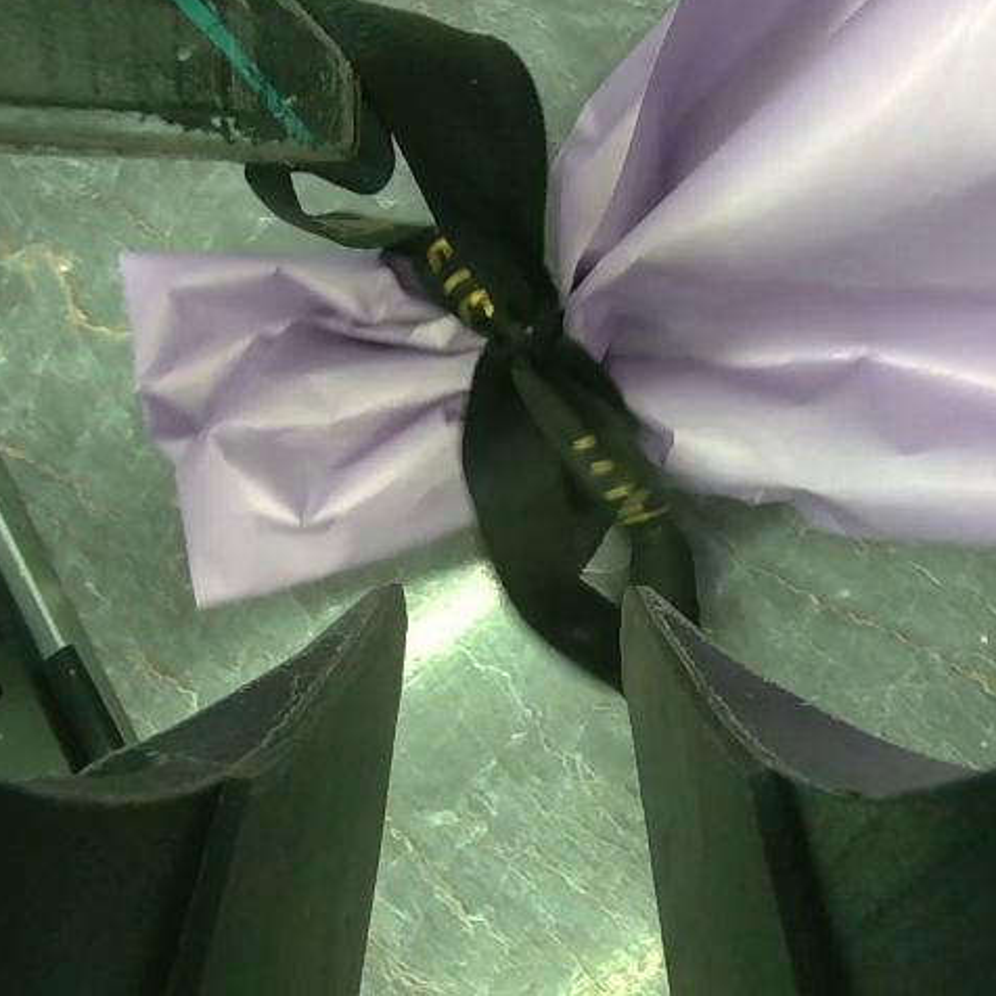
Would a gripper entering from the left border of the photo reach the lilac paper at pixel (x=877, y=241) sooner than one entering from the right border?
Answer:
No
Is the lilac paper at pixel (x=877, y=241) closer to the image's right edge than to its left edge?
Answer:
Yes
